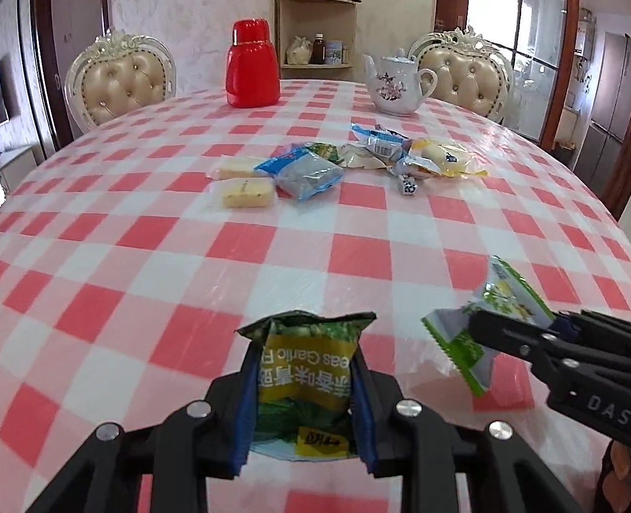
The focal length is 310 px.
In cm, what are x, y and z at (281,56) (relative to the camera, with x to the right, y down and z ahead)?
(-14.8, -92.9, 122.5)

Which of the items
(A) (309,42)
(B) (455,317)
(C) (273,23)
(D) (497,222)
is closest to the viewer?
(B) (455,317)

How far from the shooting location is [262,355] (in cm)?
10.1

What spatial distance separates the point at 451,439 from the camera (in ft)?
0.201

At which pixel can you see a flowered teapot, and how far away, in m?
(397, 84), 0.622 m

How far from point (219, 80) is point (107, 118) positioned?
1.879 feet

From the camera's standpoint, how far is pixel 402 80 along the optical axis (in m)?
0.617

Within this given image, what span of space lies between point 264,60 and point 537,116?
3.766 metres

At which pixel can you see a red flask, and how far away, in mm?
(254, 64), 623 mm

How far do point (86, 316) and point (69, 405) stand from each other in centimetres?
8.3

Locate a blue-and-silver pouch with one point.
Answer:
(307,175)

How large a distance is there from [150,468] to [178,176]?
1.331 feet

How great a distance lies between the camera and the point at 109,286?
0.769ft

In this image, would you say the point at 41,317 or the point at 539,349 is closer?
the point at 539,349

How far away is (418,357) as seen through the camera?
199 mm

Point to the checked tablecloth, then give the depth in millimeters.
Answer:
(186, 266), 259 millimeters

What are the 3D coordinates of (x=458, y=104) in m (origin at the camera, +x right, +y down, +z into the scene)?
(0.674, -0.720, 1.229)

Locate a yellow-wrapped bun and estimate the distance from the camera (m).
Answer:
(445,157), 0.393 m

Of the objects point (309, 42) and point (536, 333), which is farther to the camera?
point (309, 42)

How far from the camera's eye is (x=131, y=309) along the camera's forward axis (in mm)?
217

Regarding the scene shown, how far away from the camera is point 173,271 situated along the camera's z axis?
0.830 feet

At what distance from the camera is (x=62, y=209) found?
34.0cm
